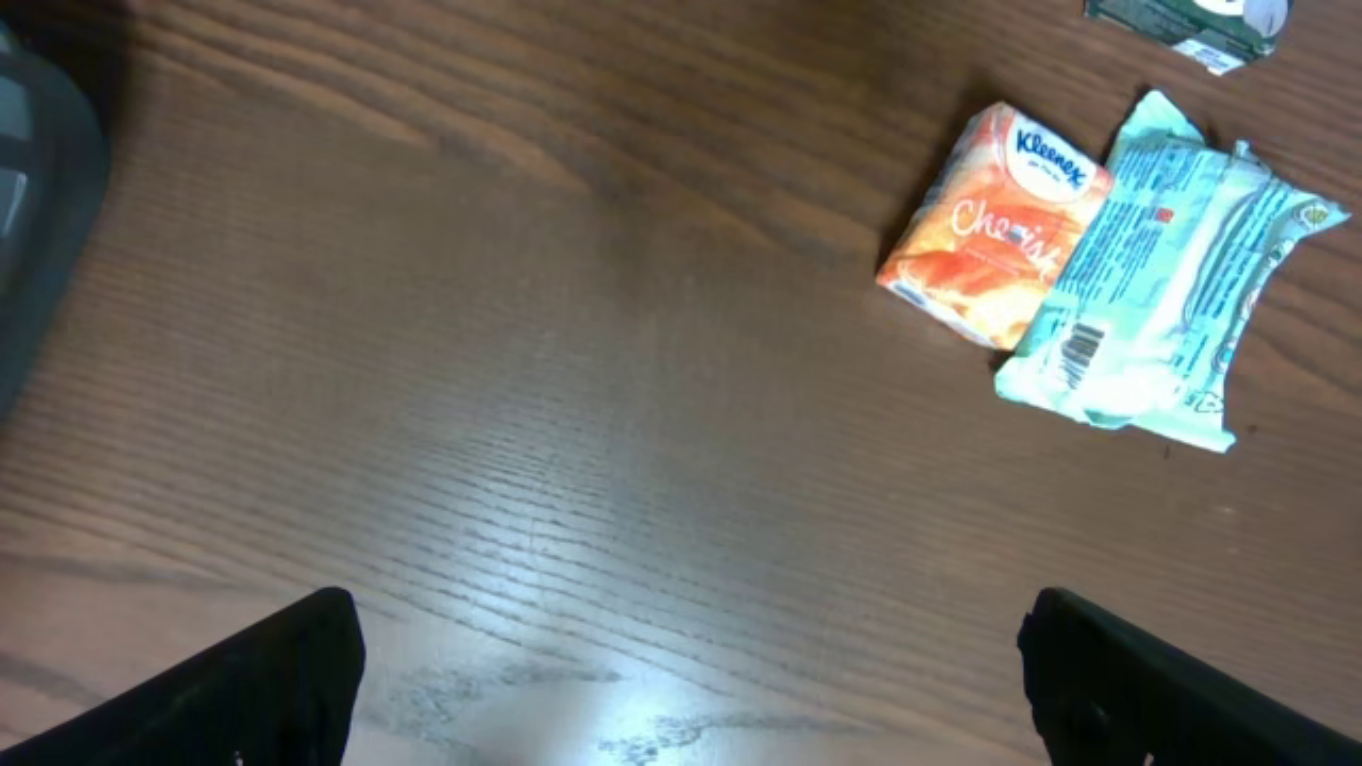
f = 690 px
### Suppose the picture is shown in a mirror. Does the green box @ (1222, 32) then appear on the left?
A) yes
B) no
A

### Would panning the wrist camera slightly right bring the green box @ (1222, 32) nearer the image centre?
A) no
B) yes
B

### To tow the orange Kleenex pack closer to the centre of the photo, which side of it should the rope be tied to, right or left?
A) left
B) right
A

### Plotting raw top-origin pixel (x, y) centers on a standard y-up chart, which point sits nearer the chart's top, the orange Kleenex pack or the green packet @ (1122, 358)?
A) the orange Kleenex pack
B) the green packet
B

